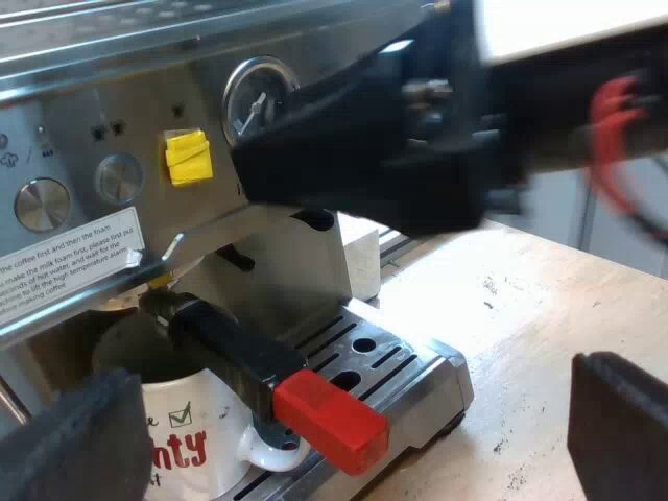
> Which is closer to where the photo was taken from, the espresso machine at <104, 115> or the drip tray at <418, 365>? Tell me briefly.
It's the espresso machine.
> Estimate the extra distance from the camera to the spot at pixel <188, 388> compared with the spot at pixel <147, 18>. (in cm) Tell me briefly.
It's 7.6 cm deeper.
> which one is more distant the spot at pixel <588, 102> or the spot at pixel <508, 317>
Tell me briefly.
The spot at pixel <508, 317> is more distant.
